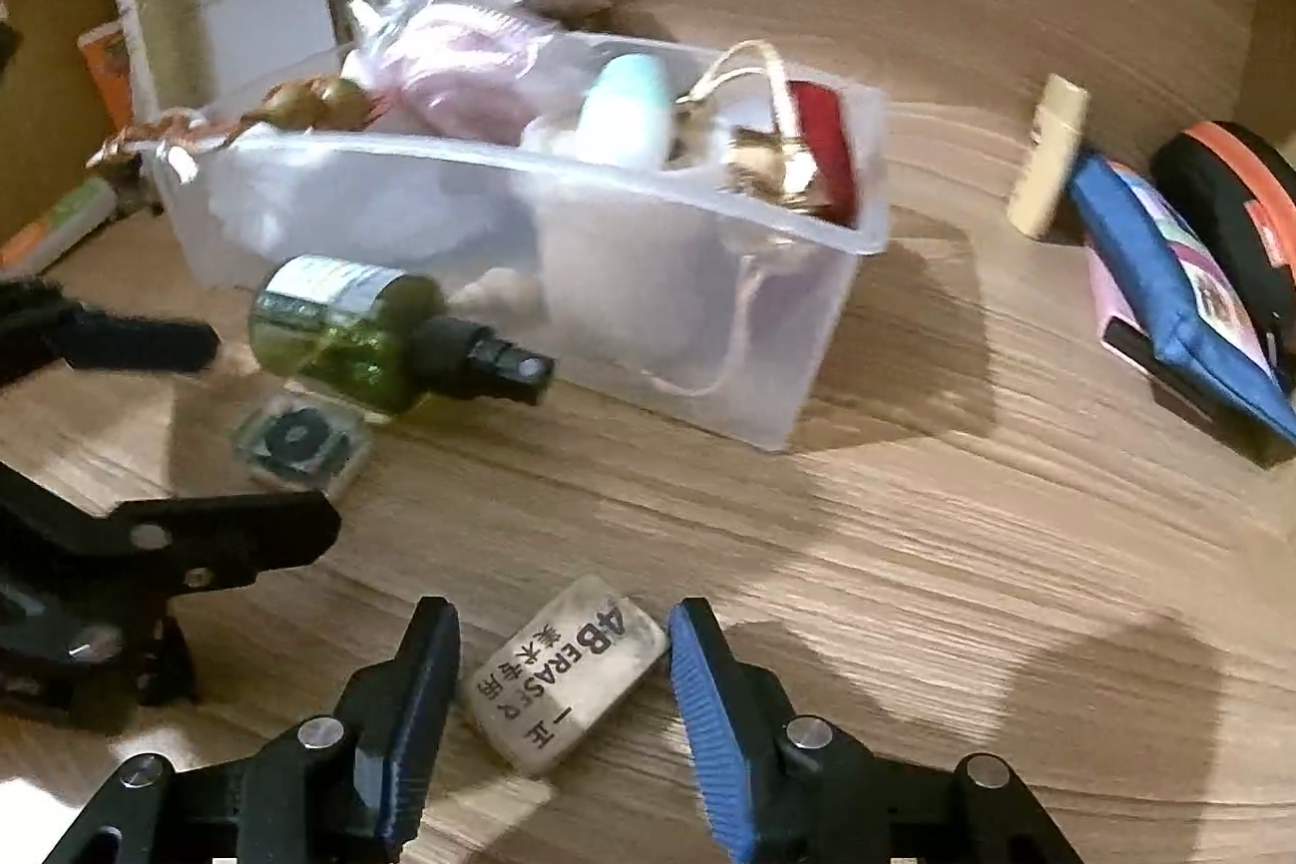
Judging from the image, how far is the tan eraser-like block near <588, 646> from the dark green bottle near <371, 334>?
9.8 cm
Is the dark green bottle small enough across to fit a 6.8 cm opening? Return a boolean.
true
